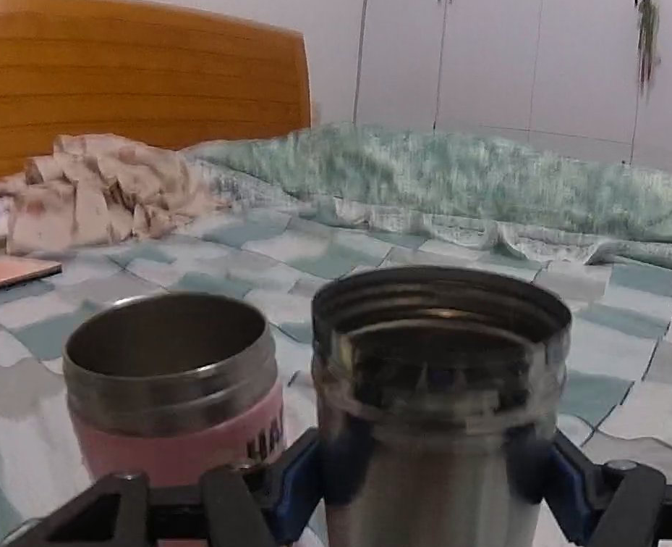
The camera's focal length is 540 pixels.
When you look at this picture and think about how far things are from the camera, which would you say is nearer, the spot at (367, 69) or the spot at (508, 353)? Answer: The spot at (508, 353).
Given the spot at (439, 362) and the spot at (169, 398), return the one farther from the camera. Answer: The spot at (169, 398).
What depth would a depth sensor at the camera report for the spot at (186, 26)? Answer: 1.576 m.
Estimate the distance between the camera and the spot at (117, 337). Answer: 0.200 m.
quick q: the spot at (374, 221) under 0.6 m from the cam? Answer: No.
